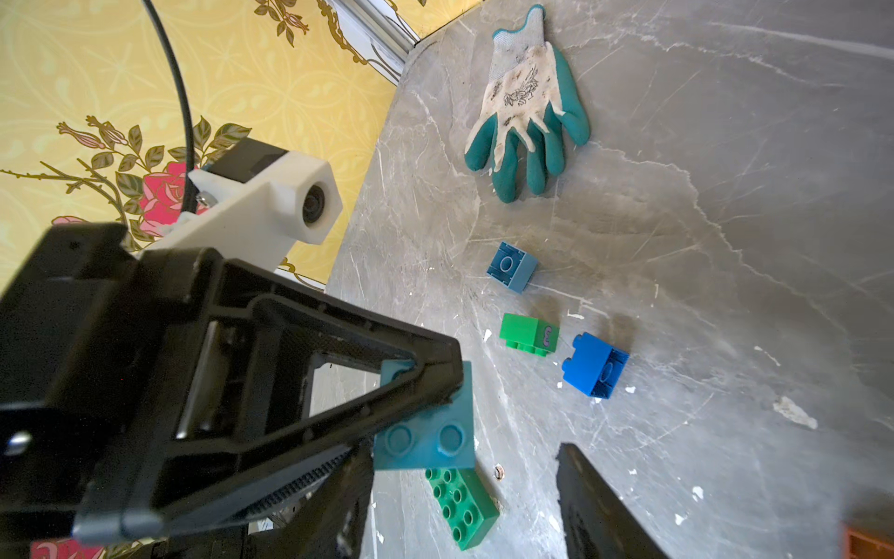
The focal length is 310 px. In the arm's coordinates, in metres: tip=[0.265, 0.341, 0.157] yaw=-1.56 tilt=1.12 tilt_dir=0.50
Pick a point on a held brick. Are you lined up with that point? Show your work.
Held brick: pixel (424, 436)
Spot straight below the gripper: (629, 456)
Offset right in the picture ≈ -0.012 m
Offset up in the picture ≈ 0.006 m
Picture right, in the arm's axes = (cos(yaw), sin(yaw)) = (cos(-1.56), sin(-1.56)) = (0.011, -1.000)
Picture up, in the arm's axes = (-sin(yaw), cos(yaw)) = (1.000, 0.011)
Move = offset right * picture right + offset up * picture up = -0.012 * (0.011, -1.000) + 0.006 * (1.000, 0.011) = (0.006, 0.012) m
New position = tip + move = (0.265, 0.341) + (0.006, 0.012) = (0.271, 0.353) m
Length of the move = sqrt(0.006^2 + 0.012^2) = 0.013 m
Lined up (within 0.02 m)? 0.013 < 0.02, so yes
